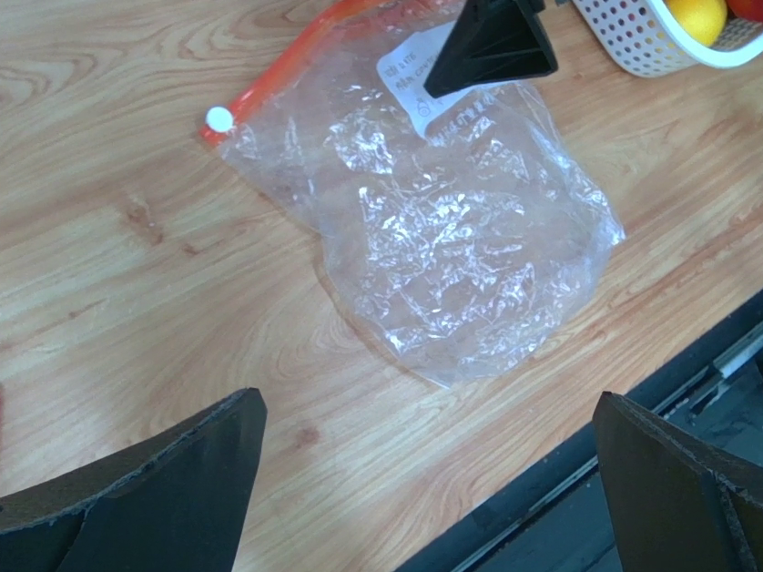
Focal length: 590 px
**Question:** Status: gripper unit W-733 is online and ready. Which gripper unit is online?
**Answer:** Unit W-733

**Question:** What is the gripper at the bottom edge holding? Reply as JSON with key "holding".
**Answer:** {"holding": null}

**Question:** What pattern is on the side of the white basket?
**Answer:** It has a pattern of small holes.

**Question:** Compute the lateral displacement of the zipper near 286,68 from the center of the fingertips. Roughly is fine. Tell me briefly.
**Answer:** Best guess: 10 centimeters to the left.

**Question:** How far ahead of the fingertips is the zipper near 286,68, measured along the gripper's pointing direction? Roughly is fine. Tell me briefly.
**Answer:** Approx. 31 centimeters.

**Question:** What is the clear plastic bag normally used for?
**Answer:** It is used to store things and keep them sealed inside.

**Question:** how much distance between gripper fingers and the white slider near 217,120
Roughly is fine. Tell me briefly.
**Answer:** Estimated at 31 centimeters.

